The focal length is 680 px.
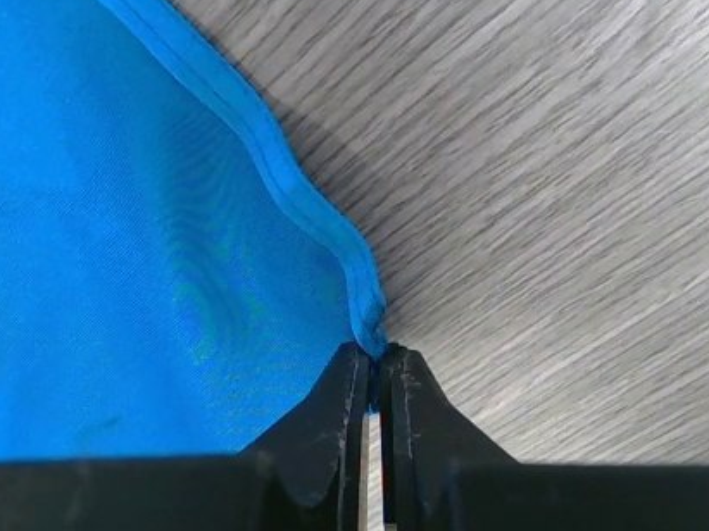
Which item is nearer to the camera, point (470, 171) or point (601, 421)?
point (470, 171)

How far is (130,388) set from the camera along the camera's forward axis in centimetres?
17.9

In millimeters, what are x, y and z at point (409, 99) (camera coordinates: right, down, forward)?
(11, -32, 129)

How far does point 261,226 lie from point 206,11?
0.145 ft

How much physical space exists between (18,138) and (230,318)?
5.8cm

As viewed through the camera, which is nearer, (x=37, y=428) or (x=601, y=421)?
(x=601, y=421)

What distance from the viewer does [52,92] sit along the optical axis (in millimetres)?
136

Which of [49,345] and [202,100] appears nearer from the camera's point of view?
[202,100]

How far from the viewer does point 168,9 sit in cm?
12.5

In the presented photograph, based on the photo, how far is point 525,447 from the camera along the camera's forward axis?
0.555 feet

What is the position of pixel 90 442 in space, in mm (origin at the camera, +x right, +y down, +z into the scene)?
(-74, 50, 193)

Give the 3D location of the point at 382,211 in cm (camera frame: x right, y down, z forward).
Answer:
(0.6, -1.1, 14.1)

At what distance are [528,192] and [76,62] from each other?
0.300 feet

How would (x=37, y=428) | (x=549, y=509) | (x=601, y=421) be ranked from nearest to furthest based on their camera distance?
(x=549, y=509) < (x=601, y=421) < (x=37, y=428)

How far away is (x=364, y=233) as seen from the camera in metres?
0.145

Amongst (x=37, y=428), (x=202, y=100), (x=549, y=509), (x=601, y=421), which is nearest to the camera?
(x=549, y=509)

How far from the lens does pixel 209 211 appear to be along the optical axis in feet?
0.482

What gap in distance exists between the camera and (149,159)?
0.142m

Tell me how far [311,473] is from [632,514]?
0.174 feet

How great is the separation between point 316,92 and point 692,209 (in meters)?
0.078

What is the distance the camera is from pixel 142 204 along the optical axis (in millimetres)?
148

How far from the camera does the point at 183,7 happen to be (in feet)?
0.414
